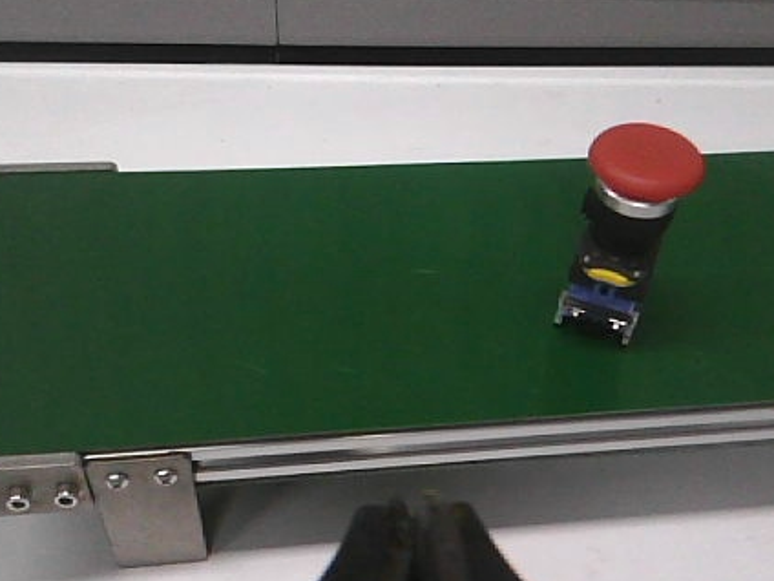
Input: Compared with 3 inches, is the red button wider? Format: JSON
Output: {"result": false}
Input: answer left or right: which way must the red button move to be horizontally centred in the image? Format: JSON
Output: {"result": "left"}
